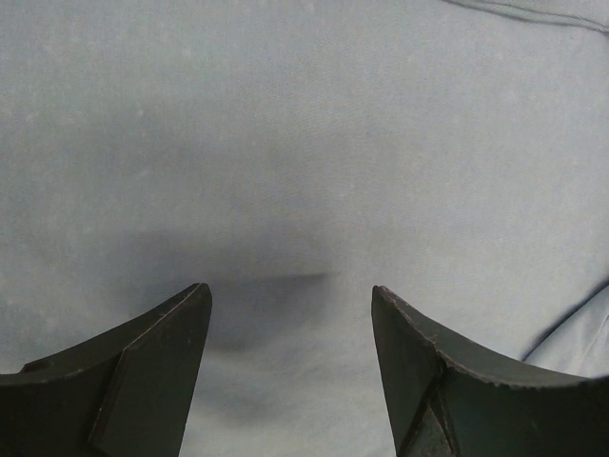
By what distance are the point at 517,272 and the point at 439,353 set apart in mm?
156

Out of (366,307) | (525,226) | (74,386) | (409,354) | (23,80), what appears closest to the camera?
(74,386)

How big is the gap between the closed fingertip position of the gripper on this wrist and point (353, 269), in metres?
0.04

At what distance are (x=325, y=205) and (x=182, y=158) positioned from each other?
6.2 centimetres

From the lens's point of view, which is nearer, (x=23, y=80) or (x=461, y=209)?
(x=23, y=80)

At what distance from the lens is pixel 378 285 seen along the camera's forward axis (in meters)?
0.18

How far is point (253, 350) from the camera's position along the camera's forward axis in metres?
0.17

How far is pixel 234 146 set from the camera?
144 mm

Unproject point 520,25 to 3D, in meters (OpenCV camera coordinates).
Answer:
(0.099, -0.097, 0.173)

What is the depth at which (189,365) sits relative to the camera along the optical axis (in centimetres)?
12.1

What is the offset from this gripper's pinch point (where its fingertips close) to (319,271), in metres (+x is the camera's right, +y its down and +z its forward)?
(0.012, -0.006, 0.020)

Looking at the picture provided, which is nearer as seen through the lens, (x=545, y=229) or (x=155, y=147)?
(x=155, y=147)

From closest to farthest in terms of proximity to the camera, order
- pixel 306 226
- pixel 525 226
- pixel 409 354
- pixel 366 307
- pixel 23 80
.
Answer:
pixel 409 354, pixel 23 80, pixel 306 226, pixel 366 307, pixel 525 226

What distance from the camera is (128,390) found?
0.08m

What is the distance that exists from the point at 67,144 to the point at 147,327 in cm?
7.5

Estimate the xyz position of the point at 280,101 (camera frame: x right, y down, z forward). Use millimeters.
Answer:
(-12, -51, 145)

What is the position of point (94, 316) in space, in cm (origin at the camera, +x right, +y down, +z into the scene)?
(-8.3, 3.3, 14.2)

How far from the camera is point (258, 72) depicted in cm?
14.0

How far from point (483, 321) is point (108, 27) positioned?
221mm

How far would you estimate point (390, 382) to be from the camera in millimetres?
115

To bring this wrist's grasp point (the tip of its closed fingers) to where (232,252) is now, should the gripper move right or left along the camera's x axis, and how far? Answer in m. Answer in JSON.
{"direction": "left", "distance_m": 0.024}

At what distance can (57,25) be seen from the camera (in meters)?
0.12

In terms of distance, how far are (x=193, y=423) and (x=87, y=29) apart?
16.0 centimetres

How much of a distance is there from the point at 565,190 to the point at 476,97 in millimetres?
83

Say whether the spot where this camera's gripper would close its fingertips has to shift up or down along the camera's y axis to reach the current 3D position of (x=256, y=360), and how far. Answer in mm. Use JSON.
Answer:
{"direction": "down", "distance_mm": 34}

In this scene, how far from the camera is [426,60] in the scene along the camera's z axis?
0.530 ft
